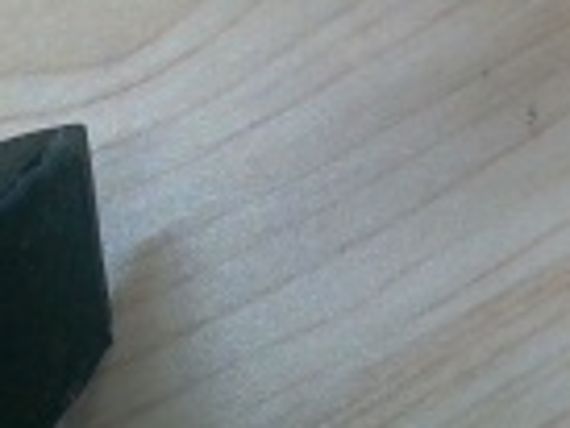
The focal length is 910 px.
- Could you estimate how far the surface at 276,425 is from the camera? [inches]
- Roughly 3.8 in.
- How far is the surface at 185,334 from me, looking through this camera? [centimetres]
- Roughly 10.3 cm.
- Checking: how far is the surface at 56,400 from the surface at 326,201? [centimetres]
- Roughly 3.6 cm.
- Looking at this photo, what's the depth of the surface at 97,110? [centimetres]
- Roughly 11.3 cm.
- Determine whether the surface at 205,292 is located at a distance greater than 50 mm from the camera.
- Yes.
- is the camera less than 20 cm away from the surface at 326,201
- Yes.
